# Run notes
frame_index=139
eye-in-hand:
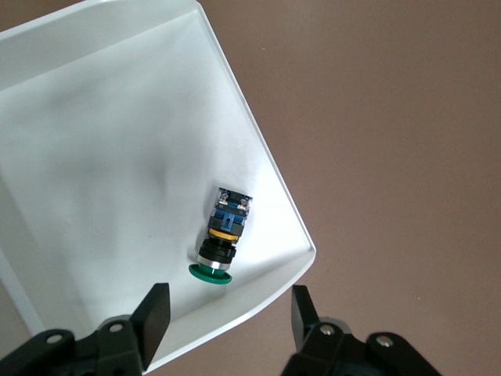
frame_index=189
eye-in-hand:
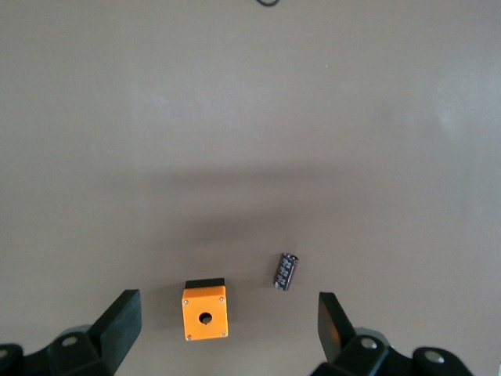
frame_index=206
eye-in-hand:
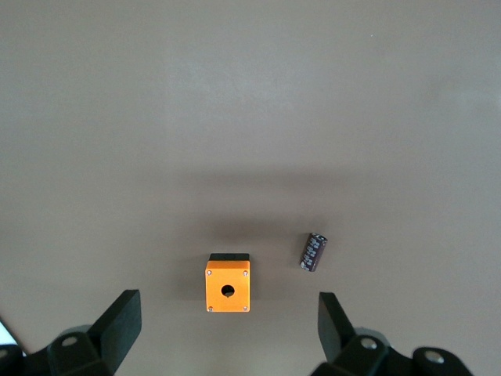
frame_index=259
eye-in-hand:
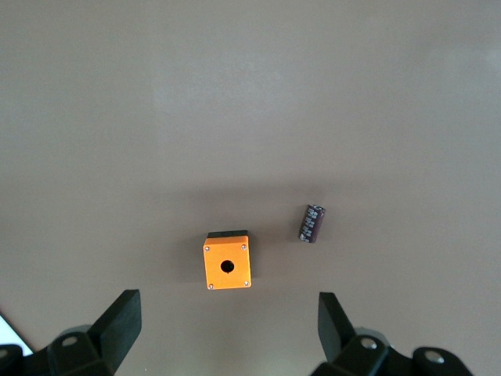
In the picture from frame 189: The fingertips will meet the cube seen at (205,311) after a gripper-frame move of 0.064 metres left, 0.181 metres down and 0.319 metres forward.
